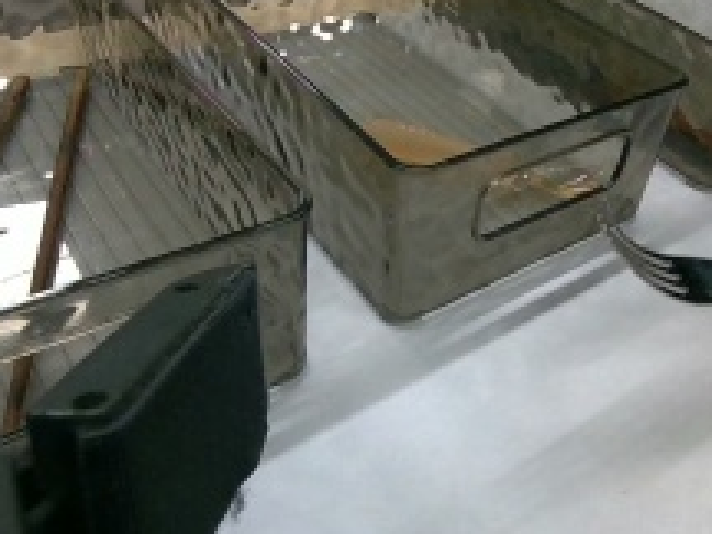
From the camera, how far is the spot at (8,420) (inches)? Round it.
10 in.
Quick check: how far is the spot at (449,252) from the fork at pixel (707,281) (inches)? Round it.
4 in.
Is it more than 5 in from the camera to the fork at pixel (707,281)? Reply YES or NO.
YES.
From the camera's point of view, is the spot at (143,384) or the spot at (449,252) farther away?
The spot at (449,252).
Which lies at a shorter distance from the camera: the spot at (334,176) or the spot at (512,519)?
The spot at (512,519).
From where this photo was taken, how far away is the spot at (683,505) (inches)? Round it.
9 in.
